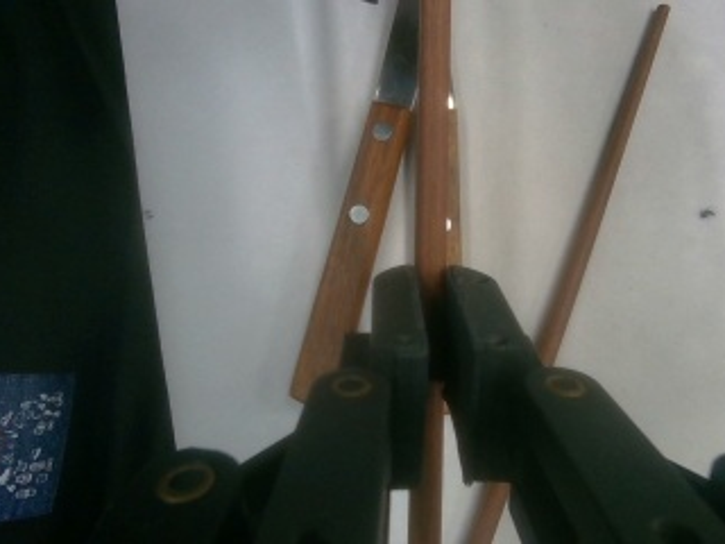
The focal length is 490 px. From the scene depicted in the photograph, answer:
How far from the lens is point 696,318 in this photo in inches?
6.73

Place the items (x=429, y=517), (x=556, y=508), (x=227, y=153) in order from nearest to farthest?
(x=556, y=508)
(x=429, y=517)
(x=227, y=153)

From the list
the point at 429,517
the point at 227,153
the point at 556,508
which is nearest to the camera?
the point at 556,508

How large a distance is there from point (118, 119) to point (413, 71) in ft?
0.33

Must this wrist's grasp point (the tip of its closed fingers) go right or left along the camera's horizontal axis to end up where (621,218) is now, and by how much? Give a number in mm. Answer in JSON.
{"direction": "right", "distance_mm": 78}

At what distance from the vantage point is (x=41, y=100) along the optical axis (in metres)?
0.18

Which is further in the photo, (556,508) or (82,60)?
(82,60)

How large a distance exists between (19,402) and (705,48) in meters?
0.27

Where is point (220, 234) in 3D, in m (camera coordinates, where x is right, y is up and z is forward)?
(-0.046, 0.012, 0.163)

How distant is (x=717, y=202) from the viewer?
17.1 cm

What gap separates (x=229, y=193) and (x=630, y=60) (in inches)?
5.82

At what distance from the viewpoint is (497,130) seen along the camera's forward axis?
0.17m

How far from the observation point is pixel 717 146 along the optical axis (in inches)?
6.76

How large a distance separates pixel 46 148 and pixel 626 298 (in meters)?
0.21

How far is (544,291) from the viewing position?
6.63 inches

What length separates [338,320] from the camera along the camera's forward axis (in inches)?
6.04

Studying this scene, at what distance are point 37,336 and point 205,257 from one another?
0.230 feet

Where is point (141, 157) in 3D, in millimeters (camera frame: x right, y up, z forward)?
(-71, 37, 162)

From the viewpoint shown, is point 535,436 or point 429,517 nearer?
point 535,436

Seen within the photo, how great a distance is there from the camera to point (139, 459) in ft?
0.59

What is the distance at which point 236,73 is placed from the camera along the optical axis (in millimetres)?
163

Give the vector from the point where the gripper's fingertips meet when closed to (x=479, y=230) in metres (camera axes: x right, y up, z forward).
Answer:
(0.026, 0.021, 0.056)

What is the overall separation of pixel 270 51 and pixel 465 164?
75 mm

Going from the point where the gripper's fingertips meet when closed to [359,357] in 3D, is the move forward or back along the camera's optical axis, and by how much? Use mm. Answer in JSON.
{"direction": "back", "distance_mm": 26}

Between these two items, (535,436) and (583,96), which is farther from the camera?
(583,96)

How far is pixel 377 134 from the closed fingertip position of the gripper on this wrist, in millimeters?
65

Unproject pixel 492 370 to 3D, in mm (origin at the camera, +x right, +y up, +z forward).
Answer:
(19, -14, 71)
